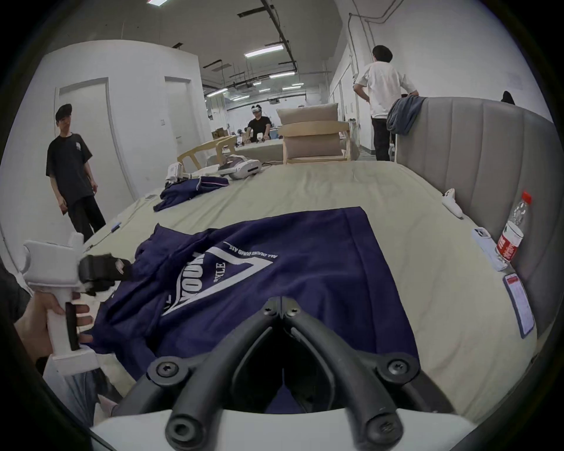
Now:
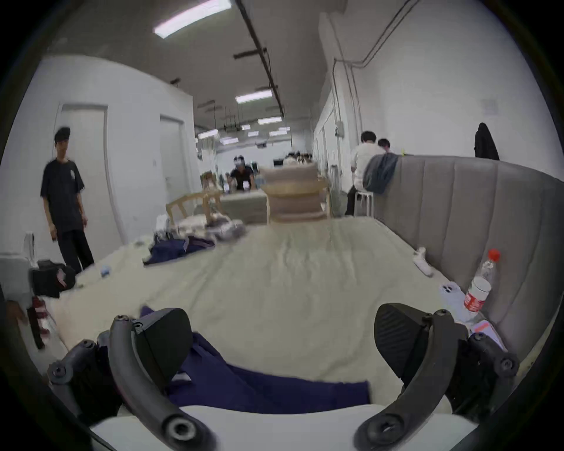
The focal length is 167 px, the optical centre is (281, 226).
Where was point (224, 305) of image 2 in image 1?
hidden
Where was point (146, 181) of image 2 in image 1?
[156, 141]
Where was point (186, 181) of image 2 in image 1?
[197, 136]
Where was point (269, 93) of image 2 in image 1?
[280, 48]
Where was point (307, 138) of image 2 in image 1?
[322, 92]
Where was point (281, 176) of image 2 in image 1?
[299, 116]
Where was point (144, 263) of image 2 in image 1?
[155, 210]
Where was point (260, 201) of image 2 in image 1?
[276, 148]
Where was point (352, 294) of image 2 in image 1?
[384, 220]
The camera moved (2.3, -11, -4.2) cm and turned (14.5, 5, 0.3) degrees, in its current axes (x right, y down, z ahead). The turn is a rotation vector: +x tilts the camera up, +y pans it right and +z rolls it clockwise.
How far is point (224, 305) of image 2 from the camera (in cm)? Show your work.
In image 1: hidden, so can't triangulate
Depth: about 42.0 cm
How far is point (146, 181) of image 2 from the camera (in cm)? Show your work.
In image 1: (156, 141)
Lens distortion: too large to triangulate
Depth: about 205.2 cm
